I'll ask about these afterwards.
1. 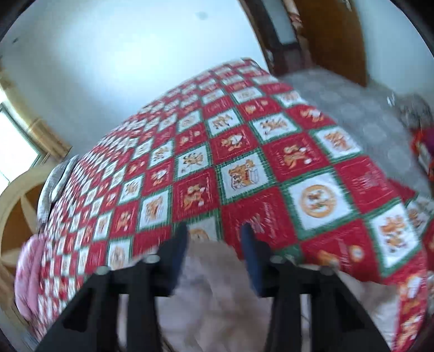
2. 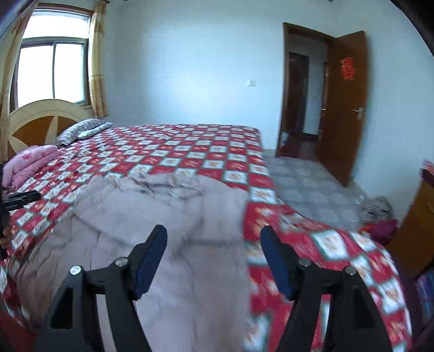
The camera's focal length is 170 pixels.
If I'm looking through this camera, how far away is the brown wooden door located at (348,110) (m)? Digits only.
1.514
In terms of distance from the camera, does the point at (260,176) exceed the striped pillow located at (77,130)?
no
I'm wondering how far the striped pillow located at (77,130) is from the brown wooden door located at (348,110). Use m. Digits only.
3.001
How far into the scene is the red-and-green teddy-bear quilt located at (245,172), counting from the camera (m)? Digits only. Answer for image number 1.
0.303
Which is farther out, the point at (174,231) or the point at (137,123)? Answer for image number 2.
point at (137,123)
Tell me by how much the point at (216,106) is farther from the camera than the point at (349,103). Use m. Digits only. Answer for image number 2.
0.763
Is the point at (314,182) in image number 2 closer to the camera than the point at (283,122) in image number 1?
no
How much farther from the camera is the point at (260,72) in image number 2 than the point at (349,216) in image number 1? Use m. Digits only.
1.758
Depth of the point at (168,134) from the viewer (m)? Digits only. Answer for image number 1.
0.535
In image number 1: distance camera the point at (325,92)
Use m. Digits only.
1.259
